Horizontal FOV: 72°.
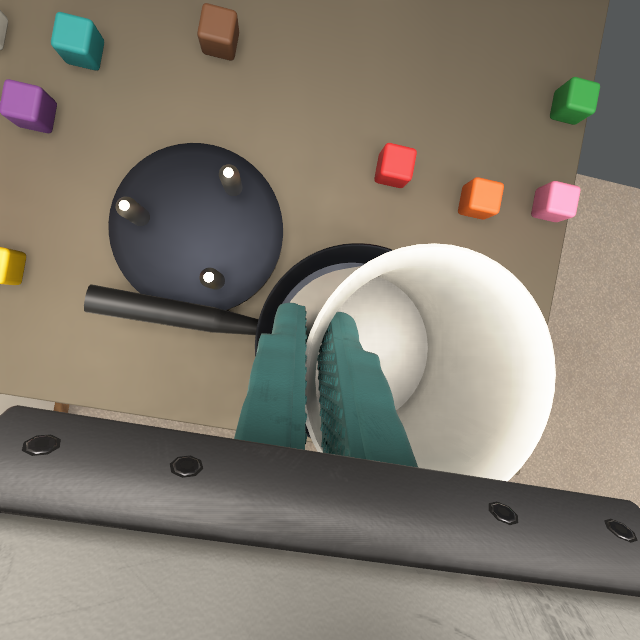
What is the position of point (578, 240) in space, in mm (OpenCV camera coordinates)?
(763, -235, 1294)

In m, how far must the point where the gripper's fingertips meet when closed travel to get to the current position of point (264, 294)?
0.230

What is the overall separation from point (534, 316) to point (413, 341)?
0.368ft

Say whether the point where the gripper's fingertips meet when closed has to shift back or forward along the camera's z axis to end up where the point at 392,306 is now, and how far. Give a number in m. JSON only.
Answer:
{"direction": "forward", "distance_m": 0.088}

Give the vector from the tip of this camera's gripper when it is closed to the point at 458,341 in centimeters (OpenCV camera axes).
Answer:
(7.8, 0.6, 4.9)

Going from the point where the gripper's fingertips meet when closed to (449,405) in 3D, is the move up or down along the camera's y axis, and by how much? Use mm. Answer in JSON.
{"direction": "down", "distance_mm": 39}

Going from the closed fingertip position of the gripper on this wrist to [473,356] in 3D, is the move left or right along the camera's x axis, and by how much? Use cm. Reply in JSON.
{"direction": "right", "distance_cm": 8.0}

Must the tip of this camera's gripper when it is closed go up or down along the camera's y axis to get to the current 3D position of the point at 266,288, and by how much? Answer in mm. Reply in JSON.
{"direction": "up", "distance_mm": 35}

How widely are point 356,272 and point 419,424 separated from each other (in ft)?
0.393

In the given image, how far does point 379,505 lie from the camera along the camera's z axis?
0.217 ft

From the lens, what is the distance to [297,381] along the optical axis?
0.393 ft

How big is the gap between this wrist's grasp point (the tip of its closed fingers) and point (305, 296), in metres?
0.048

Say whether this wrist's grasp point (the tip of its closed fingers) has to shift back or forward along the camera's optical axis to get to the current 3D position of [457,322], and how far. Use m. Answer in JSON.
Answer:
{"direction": "forward", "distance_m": 0.043}

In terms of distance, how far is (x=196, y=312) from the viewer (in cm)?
35.3

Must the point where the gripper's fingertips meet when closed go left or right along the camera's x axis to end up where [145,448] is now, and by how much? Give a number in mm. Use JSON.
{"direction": "left", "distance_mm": 23}

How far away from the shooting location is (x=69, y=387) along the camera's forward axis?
0.392 metres

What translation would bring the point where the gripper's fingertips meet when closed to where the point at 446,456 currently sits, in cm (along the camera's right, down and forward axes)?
(5.9, 5.4, 0.8)

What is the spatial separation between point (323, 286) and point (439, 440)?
9.3 cm

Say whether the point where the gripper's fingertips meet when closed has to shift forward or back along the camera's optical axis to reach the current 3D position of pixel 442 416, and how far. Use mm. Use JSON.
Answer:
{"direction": "forward", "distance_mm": 43}

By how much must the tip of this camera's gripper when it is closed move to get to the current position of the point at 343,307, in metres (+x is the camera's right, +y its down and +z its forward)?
(0.018, -0.014, 0.082)
